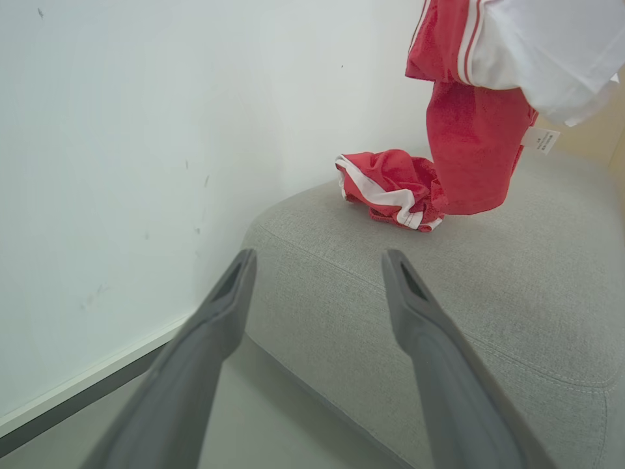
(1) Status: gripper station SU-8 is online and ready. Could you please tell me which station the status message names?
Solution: The status message names station SU-8.
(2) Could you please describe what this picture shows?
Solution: Two gripper fingers point toward a grey upholstered seat beside a pale wall, with a crumpled red and white cloth lying on the seat and more red and white fabric hanging in from the upper right.
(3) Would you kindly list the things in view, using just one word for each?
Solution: Gripper, seat, fabric, tag, wall, floor
(4) Depth reading at the wall at (62, 129)?
Solution: 15.9 inches.
